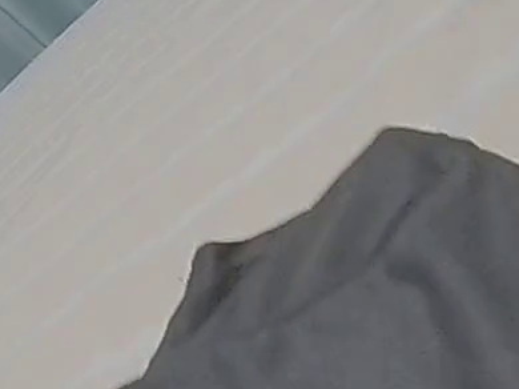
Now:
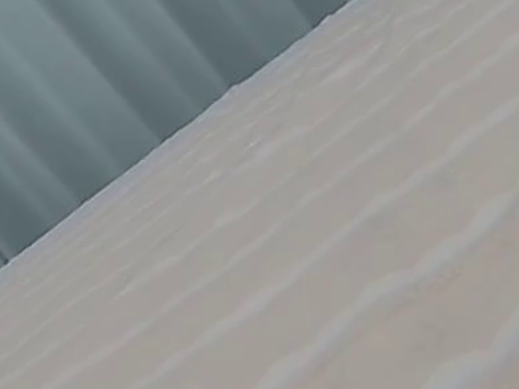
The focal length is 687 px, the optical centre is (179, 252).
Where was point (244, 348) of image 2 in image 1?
[313, 16]
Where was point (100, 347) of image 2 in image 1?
[185, 54]
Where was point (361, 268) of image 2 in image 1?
out of view
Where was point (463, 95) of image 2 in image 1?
out of view
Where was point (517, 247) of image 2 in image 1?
out of view
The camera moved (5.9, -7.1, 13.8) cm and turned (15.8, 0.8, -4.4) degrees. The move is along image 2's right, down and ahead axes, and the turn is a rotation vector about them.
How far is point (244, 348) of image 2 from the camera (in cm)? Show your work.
In image 1: (313, 16)
Lens distortion: too large to triangulate
Depth: about 33.5 cm
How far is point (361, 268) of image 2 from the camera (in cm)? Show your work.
In image 1: out of view, so can't triangulate
Depth: about 31.8 cm
